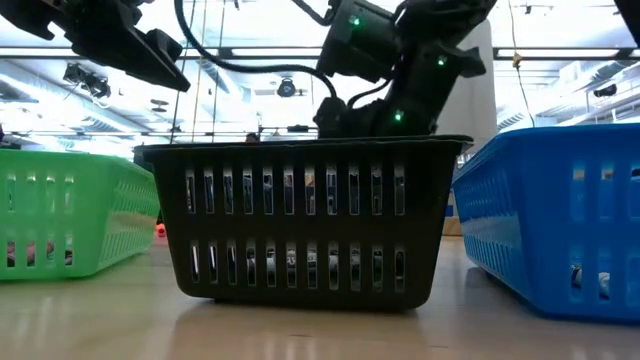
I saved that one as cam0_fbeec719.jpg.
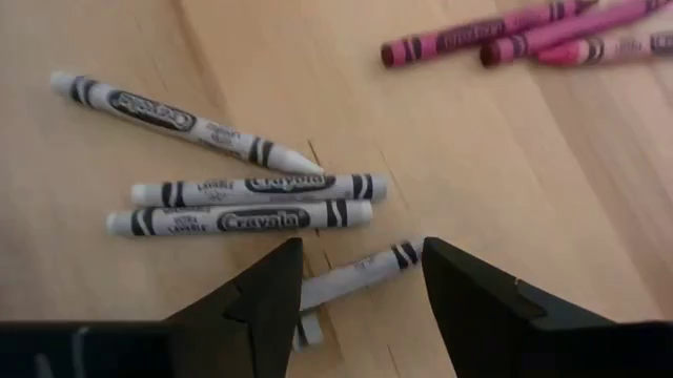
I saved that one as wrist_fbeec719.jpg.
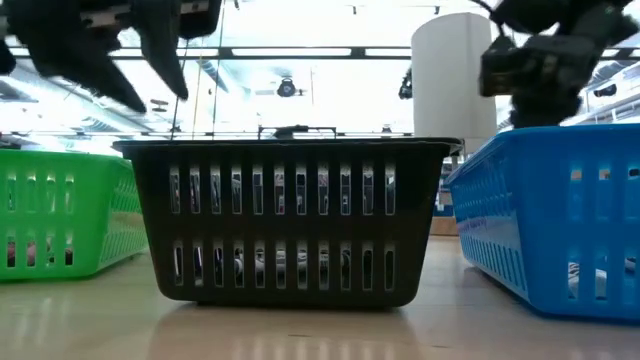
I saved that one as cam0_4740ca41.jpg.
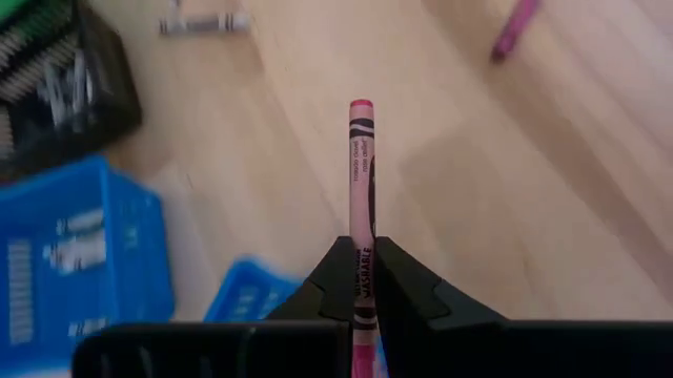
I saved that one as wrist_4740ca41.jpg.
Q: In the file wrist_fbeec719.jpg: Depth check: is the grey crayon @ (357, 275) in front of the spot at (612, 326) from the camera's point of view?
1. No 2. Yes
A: 1.
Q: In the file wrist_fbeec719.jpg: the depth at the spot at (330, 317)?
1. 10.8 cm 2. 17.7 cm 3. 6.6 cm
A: 1.
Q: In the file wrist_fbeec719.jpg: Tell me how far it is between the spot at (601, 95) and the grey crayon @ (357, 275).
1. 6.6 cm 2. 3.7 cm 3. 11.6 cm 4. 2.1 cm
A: 3.
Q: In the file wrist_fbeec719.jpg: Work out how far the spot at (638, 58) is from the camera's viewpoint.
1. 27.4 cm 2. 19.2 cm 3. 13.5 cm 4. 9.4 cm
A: 3.
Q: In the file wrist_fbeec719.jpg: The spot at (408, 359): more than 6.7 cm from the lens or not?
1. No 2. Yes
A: 2.
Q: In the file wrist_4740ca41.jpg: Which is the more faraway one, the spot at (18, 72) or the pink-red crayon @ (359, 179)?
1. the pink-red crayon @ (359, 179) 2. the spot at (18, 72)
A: 2.
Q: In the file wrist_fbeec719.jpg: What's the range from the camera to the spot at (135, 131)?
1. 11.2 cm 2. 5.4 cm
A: 1.
